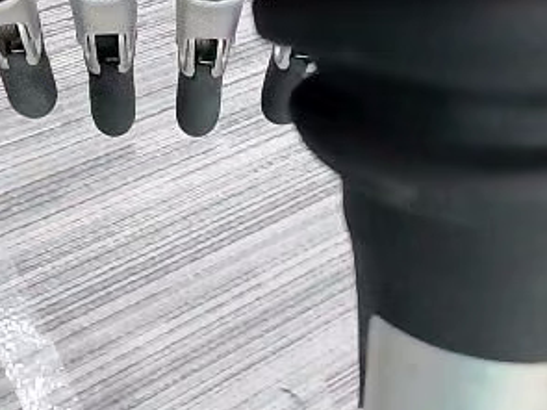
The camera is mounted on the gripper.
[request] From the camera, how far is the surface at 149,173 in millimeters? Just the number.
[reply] 623
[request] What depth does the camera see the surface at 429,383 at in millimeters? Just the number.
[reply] 72
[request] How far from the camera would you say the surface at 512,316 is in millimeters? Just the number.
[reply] 66
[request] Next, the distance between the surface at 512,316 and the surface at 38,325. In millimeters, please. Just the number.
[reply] 560
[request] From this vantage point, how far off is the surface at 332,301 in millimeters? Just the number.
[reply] 730
